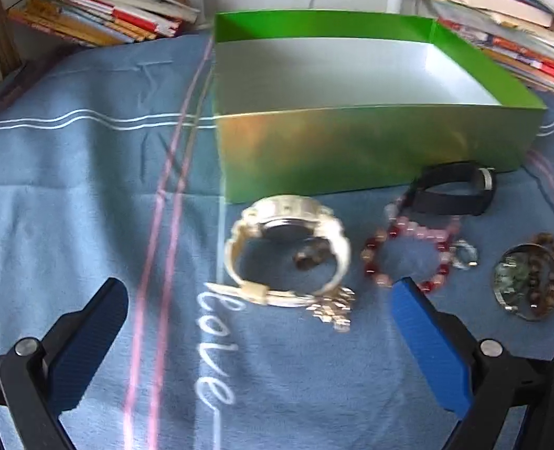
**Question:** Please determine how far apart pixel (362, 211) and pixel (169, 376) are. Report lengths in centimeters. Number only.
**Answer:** 16.1

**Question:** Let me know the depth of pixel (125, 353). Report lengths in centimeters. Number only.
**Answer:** 15.3

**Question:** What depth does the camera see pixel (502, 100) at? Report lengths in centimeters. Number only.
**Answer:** 24.5

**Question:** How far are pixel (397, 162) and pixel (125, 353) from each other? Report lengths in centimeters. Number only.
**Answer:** 21.0

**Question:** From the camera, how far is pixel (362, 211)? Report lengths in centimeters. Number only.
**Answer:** 22.0

